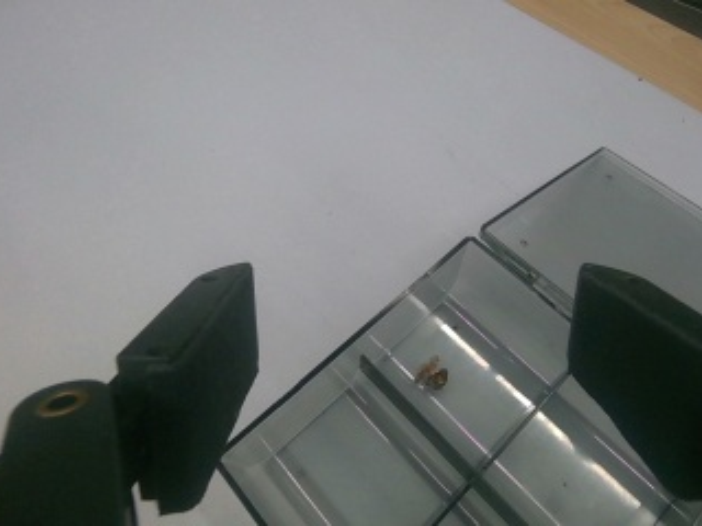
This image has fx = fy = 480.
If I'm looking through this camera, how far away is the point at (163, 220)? 25.3 cm
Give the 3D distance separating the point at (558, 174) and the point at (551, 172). 0.4 cm
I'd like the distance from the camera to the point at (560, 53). 30.8 cm
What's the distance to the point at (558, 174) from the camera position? 26.0 cm
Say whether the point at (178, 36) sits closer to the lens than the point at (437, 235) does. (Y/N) N
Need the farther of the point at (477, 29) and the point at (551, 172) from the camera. the point at (477, 29)
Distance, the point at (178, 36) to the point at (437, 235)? 23.5 cm
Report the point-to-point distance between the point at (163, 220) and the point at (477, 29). 24.3 cm
